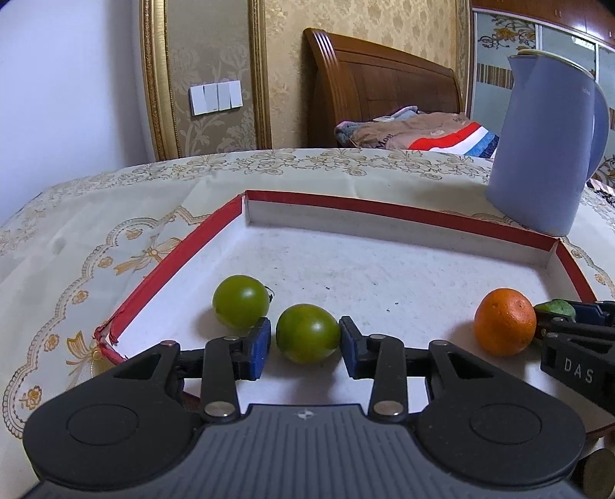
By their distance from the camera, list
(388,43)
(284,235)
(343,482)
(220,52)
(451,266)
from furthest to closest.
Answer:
(388,43) → (220,52) → (284,235) → (451,266) → (343,482)

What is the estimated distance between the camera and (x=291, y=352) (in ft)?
0.440

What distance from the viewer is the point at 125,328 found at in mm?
143

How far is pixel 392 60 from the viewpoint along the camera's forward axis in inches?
47.78

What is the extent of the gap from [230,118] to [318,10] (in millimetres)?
651

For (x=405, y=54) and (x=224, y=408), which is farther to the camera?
(x=405, y=54)

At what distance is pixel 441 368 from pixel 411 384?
0.071 metres

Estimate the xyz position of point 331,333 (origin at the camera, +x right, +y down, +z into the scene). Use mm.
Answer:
(13, 38, 136)

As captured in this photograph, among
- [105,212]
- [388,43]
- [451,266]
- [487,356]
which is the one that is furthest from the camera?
[388,43]

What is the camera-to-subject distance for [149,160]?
738mm

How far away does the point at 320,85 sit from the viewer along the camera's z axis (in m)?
0.975

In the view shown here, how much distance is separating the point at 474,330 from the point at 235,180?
1.100 feet

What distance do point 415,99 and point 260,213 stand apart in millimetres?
1607

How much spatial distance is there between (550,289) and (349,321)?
206 mm

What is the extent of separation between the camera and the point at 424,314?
0.181 meters

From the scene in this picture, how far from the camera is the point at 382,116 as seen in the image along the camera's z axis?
1.229m

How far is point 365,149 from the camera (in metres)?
0.500

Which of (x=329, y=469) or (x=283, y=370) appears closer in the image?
(x=329, y=469)

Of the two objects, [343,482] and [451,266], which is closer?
[343,482]

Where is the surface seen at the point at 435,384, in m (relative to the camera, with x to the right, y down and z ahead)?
(0.041, 0.040, 0.076)

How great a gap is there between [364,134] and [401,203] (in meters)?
0.736

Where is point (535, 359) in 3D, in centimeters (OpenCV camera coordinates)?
(15.6, 7.0, 13.8)

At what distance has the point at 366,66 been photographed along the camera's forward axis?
1.085 m
